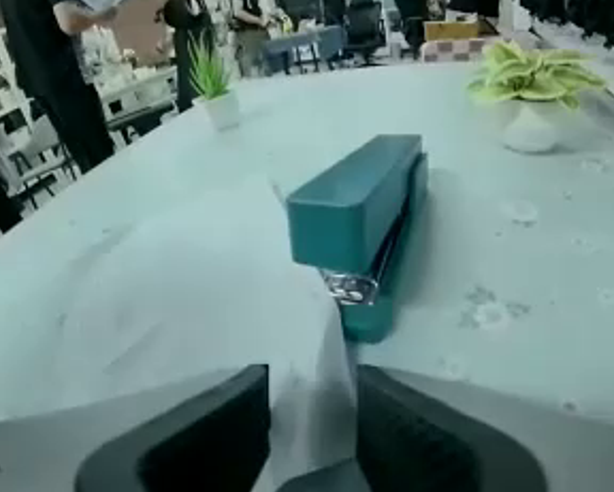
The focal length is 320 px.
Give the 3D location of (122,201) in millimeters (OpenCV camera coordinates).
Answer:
(-191, -43, 302)

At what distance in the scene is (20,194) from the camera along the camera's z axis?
2422mm

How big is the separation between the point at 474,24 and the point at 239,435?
2.117 m

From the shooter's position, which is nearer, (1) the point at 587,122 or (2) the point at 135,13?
(1) the point at 587,122

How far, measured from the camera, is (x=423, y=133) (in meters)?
0.276

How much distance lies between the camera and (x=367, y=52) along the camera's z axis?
3.873 meters

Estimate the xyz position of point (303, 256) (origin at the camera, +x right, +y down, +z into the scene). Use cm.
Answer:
(-0.1, 0.4, 11.3)

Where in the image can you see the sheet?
(158, 280)

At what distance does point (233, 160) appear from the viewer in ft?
1.039

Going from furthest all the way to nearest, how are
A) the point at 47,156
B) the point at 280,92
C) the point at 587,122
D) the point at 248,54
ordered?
the point at 248,54 > the point at 47,156 > the point at 280,92 > the point at 587,122

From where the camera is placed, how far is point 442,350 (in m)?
0.120

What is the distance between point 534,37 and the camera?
4.408ft

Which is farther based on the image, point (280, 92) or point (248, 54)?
point (248, 54)

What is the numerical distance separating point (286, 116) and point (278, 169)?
0.166 m

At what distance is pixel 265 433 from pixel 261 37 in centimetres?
368.1

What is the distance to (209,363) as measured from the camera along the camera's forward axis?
0.138 metres

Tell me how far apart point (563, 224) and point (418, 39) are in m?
4.234

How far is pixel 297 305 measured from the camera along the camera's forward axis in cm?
15.3
